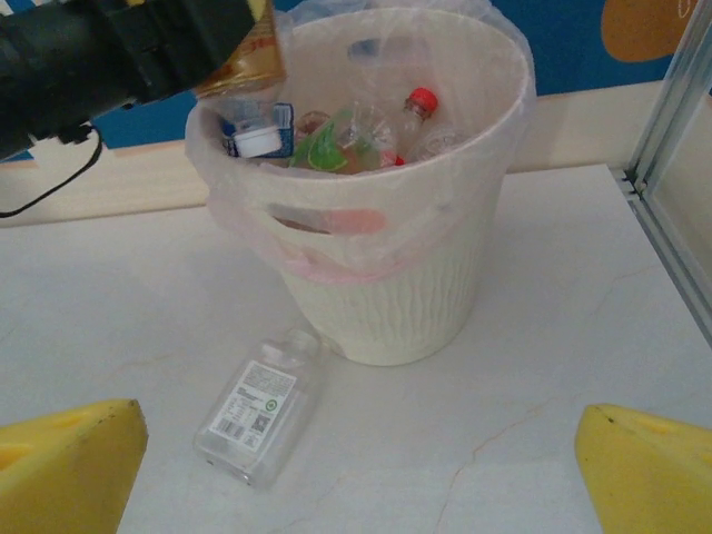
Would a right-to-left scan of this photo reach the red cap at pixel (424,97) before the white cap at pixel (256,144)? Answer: yes
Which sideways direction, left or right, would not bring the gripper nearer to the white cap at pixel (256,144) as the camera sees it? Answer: right
